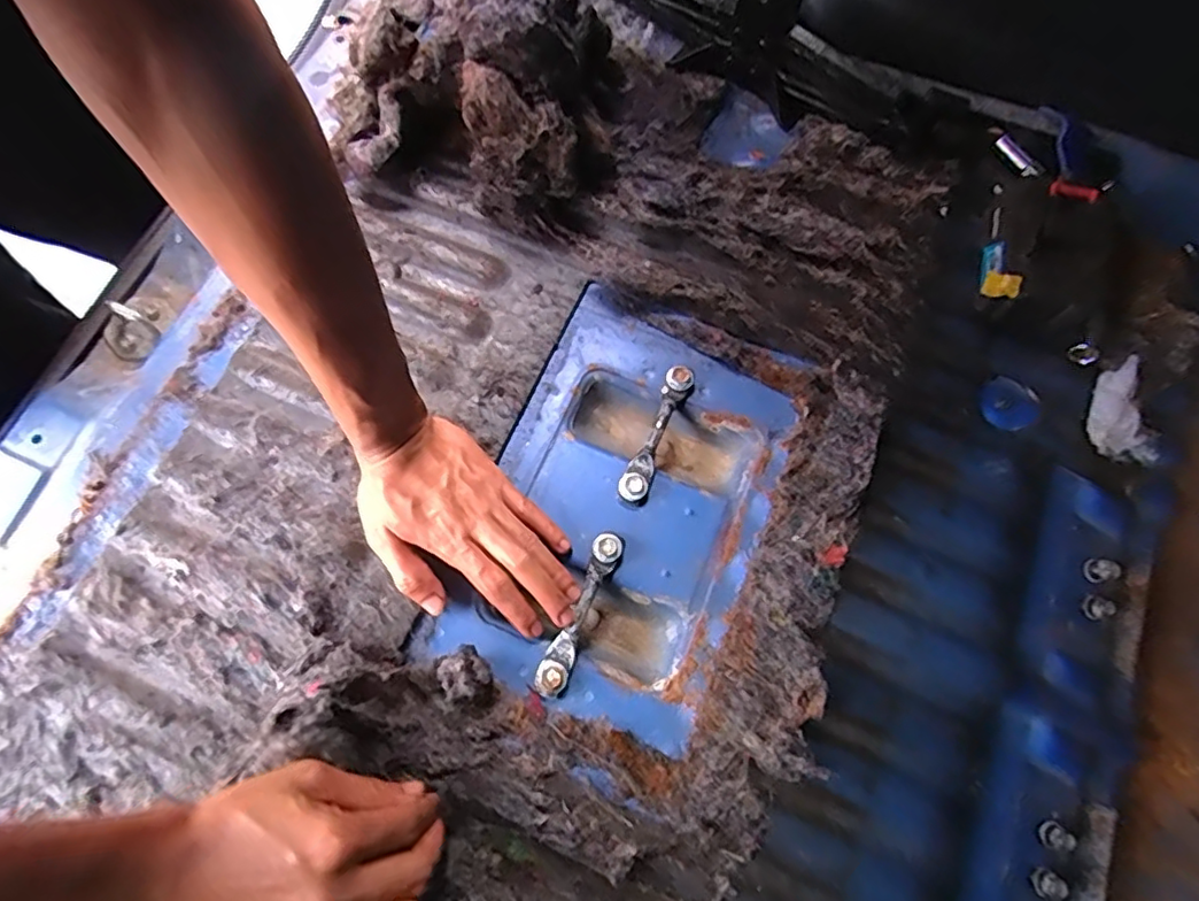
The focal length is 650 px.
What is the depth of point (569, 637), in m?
0.47
